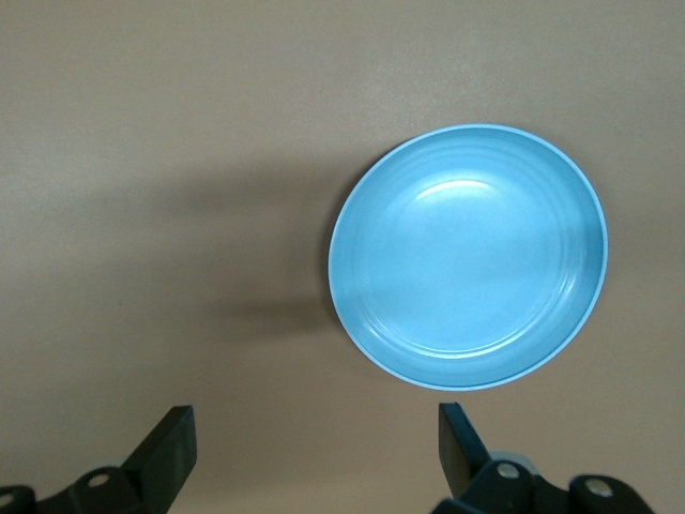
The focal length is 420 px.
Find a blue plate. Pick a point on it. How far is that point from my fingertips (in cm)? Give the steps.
Where the fingertips would meet: pixel (317, 409), depth ≈ 16.4 cm
Blue plate: pixel (467, 261), depth ≈ 31.1 cm
Ahead = object depth − fingertip depth = 31.1 − 16.4 = 14.7 cm
Right of the fingertips ≈ 10.3 cm
Down from the fingertips ≈ -5.7 cm
Straight-line distance = √(ahead² + right² + down²) = √(14.7² + 10.3² + (-5.7)²) = 18.8 cm
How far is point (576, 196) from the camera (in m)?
0.286
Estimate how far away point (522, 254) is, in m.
0.309
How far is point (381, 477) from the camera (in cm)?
36.8
